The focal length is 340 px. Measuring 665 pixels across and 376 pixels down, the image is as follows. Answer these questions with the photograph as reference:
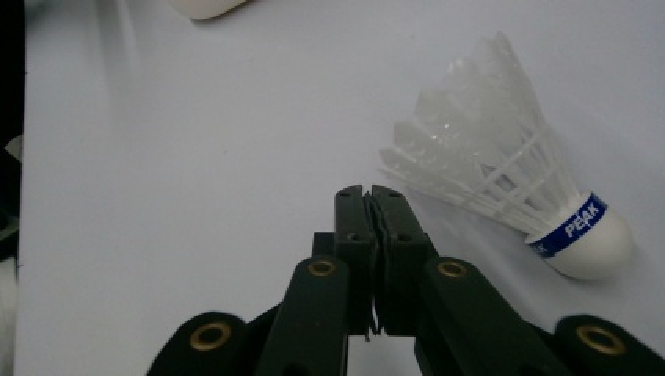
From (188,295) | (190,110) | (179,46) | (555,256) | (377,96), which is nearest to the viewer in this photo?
(555,256)

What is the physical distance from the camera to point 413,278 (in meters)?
0.07

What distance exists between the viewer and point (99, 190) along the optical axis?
0.21 metres

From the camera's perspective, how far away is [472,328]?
2.07 inches

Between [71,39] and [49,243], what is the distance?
21.7 cm

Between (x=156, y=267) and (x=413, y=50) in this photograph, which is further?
(x=413, y=50)

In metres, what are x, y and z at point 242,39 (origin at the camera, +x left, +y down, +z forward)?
(0.064, -0.106, 0.243)

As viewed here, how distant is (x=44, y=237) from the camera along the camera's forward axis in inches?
7.87

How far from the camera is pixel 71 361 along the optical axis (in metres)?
0.16

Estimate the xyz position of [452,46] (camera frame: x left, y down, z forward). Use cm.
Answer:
(-6.8, -8.0, 19.1)

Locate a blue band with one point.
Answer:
[568,229]

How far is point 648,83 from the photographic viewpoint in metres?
0.15

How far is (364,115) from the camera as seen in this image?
0.18 metres

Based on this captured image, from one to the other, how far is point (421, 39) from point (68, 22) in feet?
1.12

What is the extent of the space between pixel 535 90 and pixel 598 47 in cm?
3.9

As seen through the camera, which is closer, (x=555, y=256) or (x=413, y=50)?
(x=555, y=256)

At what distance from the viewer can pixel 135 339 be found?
154 mm
